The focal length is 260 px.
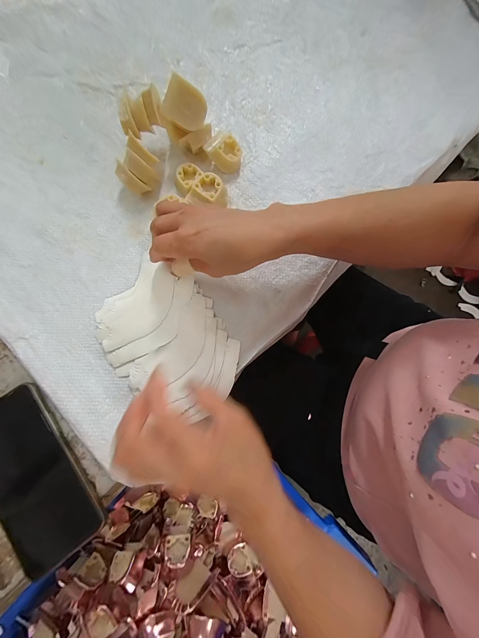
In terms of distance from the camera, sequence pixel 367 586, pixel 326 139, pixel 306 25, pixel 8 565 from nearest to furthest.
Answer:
pixel 367 586 < pixel 8 565 < pixel 326 139 < pixel 306 25

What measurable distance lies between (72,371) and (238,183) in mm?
301

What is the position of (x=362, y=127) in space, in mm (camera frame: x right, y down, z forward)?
(172, -268, 362)

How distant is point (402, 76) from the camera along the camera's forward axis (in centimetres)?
39.1

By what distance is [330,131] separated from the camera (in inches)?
14.32

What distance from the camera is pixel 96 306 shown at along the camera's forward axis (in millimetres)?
298

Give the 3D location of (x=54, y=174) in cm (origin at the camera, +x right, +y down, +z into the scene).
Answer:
(-24.0, -18.9, 33.6)

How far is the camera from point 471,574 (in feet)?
0.482

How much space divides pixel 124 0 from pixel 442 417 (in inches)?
27.75

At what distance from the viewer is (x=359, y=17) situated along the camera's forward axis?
406 millimetres

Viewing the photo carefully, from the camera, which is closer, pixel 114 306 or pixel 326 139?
pixel 114 306

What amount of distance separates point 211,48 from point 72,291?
0.412m

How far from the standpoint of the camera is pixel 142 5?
40.9 centimetres

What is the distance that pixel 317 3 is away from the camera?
1.358 feet

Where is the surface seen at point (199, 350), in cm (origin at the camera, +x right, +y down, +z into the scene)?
(-4.4, 3.4, 27.9)

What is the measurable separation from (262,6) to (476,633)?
0.727m

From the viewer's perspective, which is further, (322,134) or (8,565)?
(322,134)

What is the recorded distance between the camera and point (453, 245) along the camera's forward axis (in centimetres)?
22.5

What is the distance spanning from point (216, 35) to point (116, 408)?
0.547 meters

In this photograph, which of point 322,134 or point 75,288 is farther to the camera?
point 322,134

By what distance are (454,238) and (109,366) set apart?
13.89 inches

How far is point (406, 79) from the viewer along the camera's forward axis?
1.276 ft

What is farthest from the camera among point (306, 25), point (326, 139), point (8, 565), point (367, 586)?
point (306, 25)
